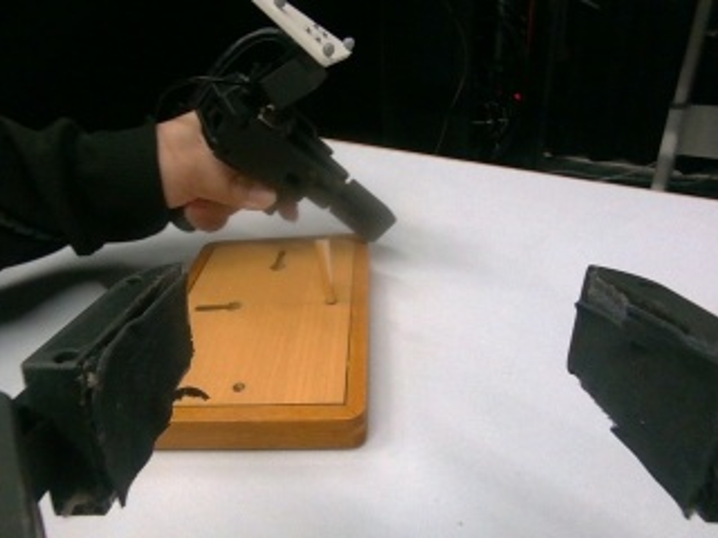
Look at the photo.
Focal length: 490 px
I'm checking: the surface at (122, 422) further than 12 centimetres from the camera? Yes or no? no
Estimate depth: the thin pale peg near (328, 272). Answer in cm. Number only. 30.1
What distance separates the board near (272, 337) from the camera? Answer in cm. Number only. 25.5
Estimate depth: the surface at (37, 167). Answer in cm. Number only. 27.4
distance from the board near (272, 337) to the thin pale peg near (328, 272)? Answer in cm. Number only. 6.3
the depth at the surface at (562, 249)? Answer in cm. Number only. 35.1
